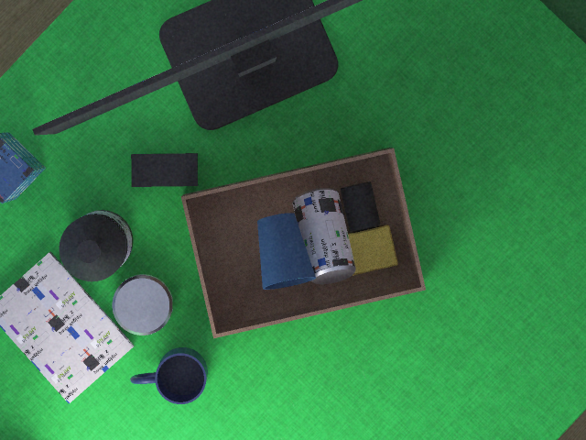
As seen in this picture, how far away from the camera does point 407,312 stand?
3.821m

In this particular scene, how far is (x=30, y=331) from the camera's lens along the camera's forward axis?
12.453 ft

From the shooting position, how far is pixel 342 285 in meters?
3.816

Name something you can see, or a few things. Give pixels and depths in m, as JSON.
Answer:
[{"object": "can", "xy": [324, 235], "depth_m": 3.714}, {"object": "mug", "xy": [178, 376], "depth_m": 3.816}]

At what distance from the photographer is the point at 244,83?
3796 mm

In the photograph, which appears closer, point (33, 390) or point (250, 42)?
point (250, 42)

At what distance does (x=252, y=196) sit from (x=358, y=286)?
0.197 m

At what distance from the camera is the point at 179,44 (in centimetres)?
379.3

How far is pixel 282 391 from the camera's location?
3.823 meters

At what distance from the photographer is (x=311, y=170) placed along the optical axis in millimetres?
3809

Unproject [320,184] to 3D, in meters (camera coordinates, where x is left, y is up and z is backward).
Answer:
(-0.038, 0.050, -3.810)

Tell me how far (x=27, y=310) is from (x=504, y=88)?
74.6 centimetres

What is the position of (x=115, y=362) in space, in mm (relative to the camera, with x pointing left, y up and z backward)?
(252, -202, -3819)

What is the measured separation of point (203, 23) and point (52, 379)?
547 mm

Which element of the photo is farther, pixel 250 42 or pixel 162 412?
pixel 162 412

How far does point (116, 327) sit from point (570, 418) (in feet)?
2.162

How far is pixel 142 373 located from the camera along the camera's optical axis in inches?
149.31

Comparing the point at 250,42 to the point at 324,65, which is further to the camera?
the point at 324,65
